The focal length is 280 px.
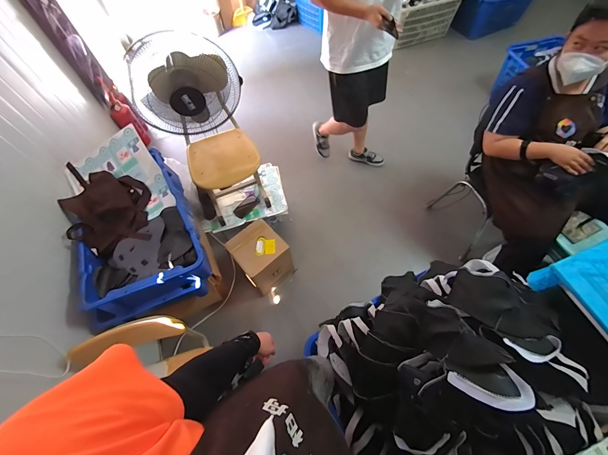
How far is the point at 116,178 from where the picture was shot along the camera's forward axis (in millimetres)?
1266

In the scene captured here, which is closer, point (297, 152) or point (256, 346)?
point (256, 346)

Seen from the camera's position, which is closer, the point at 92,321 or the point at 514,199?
the point at 92,321

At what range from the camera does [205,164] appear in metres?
1.483

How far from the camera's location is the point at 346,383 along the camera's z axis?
3.524 ft

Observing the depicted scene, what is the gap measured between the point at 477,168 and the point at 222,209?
1473mm

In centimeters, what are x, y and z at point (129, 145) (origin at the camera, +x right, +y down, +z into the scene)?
(-79.5, -37.5, 127.1)

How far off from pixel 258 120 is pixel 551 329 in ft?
8.089

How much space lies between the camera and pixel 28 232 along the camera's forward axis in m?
1.297

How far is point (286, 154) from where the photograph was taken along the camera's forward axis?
249.1 centimetres

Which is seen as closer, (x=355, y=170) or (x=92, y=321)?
(x=92, y=321)

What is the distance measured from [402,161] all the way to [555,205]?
99.6 centimetres

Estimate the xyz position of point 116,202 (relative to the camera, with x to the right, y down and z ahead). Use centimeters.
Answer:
(-83.1, -11.4, 123.8)

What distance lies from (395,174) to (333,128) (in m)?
0.637

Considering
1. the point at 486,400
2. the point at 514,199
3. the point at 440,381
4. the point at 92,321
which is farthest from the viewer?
the point at 514,199

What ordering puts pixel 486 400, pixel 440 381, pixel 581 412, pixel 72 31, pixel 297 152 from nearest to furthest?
pixel 486 400
pixel 440 381
pixel 581 412
pixel 72 31
pixel 297 152

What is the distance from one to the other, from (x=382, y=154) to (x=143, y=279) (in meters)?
1.790

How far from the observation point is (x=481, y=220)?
148.9cm

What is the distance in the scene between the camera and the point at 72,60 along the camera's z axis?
1748mm

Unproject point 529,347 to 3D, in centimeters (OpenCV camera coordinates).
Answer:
(57.9, 30.7, 72.3)

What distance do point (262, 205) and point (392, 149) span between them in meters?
1.077

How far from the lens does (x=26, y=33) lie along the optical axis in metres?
1.515

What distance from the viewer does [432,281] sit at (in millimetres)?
1095
